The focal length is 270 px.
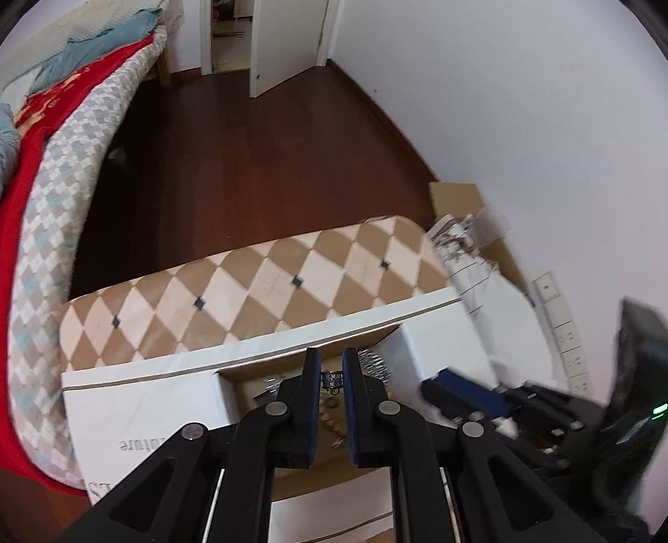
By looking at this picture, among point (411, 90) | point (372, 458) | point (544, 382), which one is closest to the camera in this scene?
point (372, 458)

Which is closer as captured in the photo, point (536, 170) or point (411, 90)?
point (536, 170)

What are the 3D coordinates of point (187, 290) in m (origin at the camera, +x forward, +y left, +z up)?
(0.293, 0.177, -0.021)

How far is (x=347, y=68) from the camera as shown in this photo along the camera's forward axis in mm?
1501

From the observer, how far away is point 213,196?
91.7 centimetres

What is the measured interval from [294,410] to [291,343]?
0.219 meters

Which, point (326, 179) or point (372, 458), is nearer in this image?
point (372, 458)

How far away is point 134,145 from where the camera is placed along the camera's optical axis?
3.239 ft

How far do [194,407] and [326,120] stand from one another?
4.630 ft

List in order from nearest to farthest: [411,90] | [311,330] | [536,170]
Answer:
[311,330] → [536,170] → [411,90]

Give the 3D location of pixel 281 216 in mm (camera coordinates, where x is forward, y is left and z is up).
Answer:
(929, 185, 195)

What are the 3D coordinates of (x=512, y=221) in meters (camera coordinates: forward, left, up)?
(0.762, -0.601, 0.173)

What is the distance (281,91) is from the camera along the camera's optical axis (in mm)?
1382

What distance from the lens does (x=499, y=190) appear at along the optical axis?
78.2 cm

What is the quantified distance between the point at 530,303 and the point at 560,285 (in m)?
0.121

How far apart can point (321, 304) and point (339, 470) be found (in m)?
0.187

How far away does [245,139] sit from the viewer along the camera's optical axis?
3.603ft

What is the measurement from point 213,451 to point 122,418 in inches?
10.92

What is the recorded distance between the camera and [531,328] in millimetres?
643

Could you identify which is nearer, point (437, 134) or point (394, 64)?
point (437, 134)

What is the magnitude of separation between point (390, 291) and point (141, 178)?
113.4cm

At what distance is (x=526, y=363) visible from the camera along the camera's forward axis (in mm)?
592

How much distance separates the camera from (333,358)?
0.956ft
